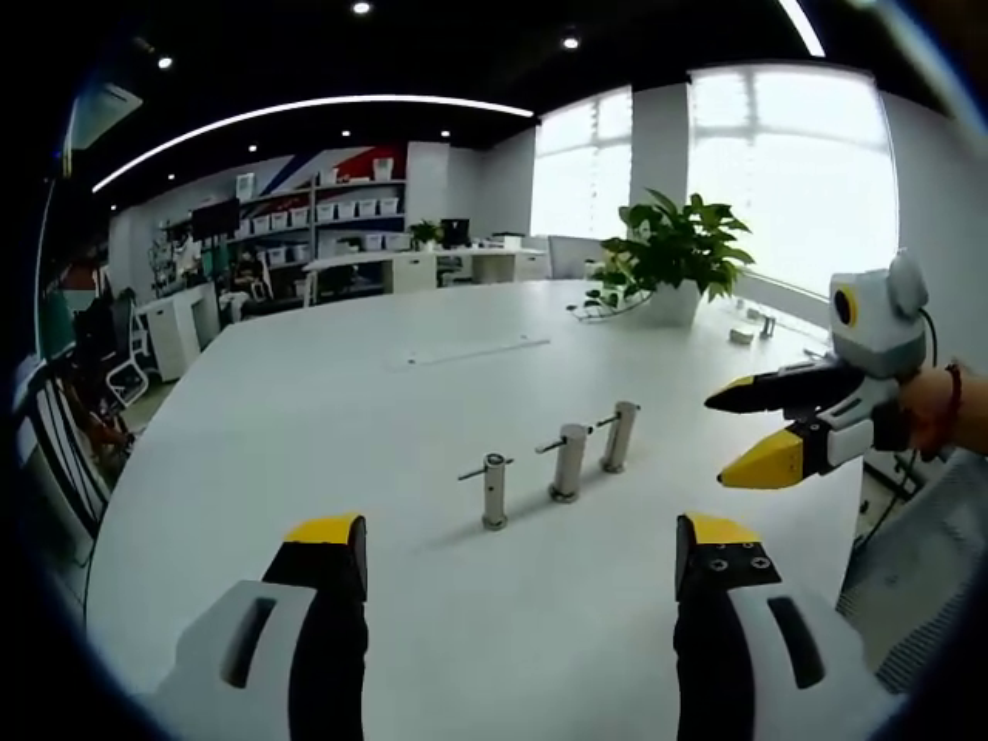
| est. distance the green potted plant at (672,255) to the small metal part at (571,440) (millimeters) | 684 |
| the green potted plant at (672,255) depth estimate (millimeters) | 703 |
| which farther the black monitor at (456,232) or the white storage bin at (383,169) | white storage bin |
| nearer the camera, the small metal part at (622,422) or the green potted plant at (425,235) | small metal part |
